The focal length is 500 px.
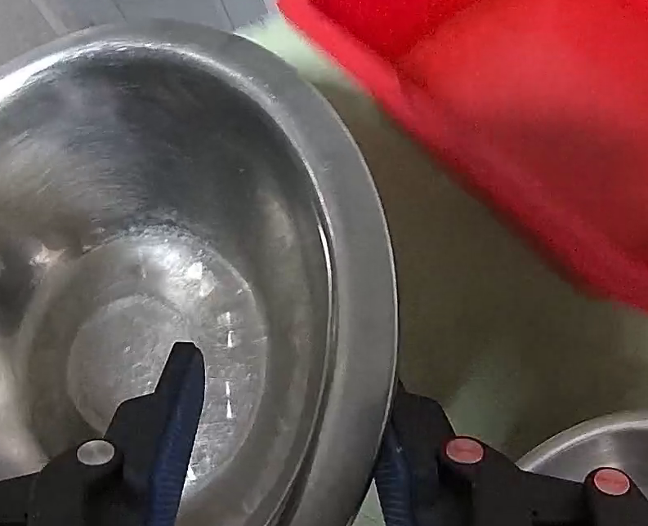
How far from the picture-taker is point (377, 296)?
0.103 meters

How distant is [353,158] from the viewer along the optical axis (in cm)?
11.9

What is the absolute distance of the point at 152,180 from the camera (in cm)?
17.5

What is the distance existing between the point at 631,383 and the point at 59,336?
0.241 metres

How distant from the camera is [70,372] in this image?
0.584ft

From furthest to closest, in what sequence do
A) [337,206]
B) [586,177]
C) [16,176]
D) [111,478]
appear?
[586,177], [16,176], [337,206], [111,478]

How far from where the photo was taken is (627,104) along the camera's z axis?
24.3 centimetres

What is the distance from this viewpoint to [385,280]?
104 mm

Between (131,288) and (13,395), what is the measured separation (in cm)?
6.8

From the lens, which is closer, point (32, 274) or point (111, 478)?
point (111, 478)

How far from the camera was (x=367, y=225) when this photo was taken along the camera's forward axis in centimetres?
11.0

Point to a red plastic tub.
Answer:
(570, 97)

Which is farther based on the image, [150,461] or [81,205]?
[81,205]

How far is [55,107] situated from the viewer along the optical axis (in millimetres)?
159

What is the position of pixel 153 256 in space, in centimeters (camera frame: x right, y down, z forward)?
(-6.5, -0.2, 18.5)

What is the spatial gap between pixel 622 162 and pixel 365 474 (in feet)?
0.738

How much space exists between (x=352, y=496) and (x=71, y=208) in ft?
0.497

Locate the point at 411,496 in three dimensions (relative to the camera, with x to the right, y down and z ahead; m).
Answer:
(0.014, 0.037, 0.073)
